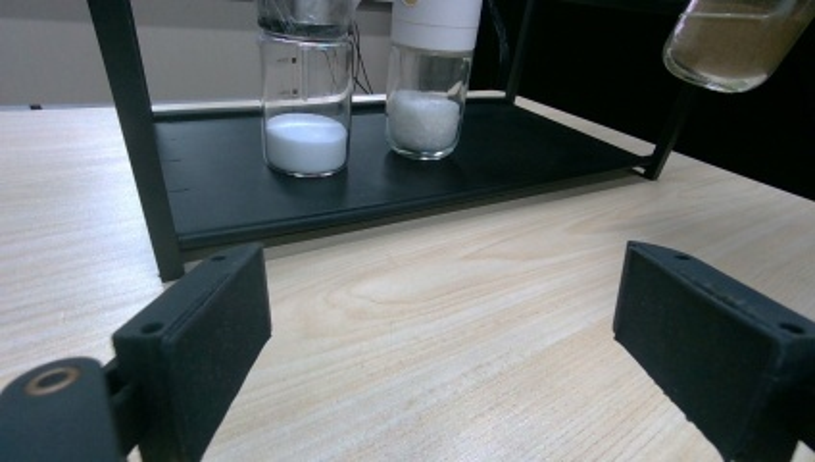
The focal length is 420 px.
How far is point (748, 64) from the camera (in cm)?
22.9
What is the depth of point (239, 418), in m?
0.138
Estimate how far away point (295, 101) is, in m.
0.248
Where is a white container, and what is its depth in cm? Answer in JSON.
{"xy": [433, 24], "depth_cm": 26.3}
